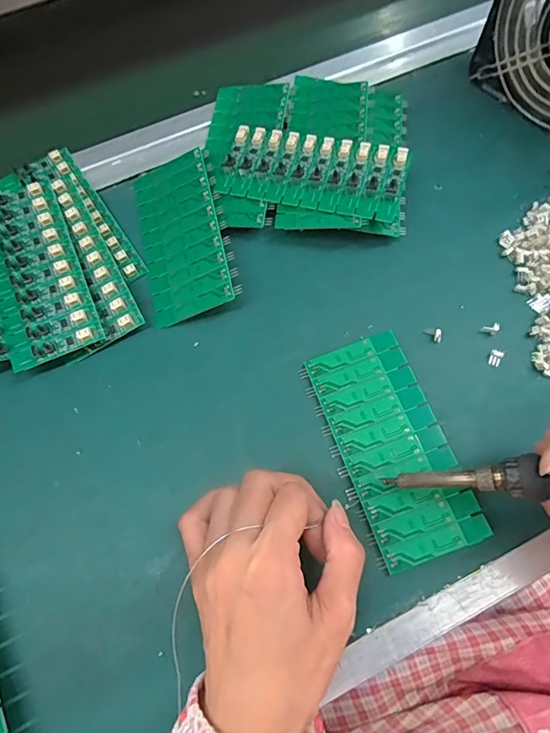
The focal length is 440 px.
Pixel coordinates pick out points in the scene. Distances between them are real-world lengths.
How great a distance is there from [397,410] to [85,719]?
0.246 meters

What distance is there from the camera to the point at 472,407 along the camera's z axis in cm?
28.8

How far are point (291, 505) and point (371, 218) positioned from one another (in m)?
0.206

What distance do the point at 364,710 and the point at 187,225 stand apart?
0.389m

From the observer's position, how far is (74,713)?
0.779 ft

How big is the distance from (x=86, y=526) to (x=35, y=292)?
0.530 feet

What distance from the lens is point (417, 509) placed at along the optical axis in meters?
0.260

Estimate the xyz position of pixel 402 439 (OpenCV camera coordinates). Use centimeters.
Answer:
(7.9, 4.5, 27.2)

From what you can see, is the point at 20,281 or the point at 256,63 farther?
the point at 256,63

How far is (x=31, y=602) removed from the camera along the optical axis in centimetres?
25.8

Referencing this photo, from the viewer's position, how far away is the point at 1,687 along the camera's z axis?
0.234m

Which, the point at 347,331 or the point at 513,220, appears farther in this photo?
the point at 513,220

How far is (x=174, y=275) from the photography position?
321 mm

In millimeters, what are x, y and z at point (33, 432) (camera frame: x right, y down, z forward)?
(-159, 43, 289)

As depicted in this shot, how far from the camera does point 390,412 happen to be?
0.915 feet

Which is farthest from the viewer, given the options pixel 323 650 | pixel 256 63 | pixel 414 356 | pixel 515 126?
pixel 256 63

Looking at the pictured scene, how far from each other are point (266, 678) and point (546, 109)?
1.469 feet

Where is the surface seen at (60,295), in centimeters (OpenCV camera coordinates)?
(-14.9, -4.9, 30.5)

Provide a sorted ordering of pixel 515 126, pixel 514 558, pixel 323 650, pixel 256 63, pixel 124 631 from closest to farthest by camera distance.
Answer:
1. pixel 323 650
2. pixel 124 631
3. pixel 514 558
4. pixel 515 126
5. pixel 256 63

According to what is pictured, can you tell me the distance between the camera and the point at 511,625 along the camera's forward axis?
341 millimetres

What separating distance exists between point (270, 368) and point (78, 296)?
142 millimetres

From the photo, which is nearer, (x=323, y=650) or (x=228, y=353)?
(x=323, y=650)

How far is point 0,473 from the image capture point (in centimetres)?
28.3
